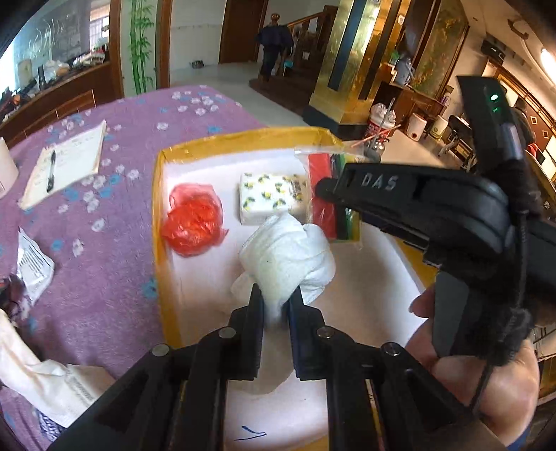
Question: How far does point (324, 106) lie from the point of view of this shot, in cm? Digits only.
Answer: 185.5

Question: Give me the direct distance from point (324, 106) to point (299, 234). Report lengths in cm. Digits only.
Answer: 213.1

Question: Tell me if point (293, 277) is farther away than point (212, 222). Answer yes or no.
Answer: No

Question: Let me know the depth of point (116, 104). Report lengths in cm. Digits only.
Answer: 36.7

Question: Guess how far point (376, 130) is from the lens. Report lengths in cm. Digits only.
Answer: 192.4

Question: What is the depth value of point (369, 364), in cm? Digits only.
Answer: 6.2

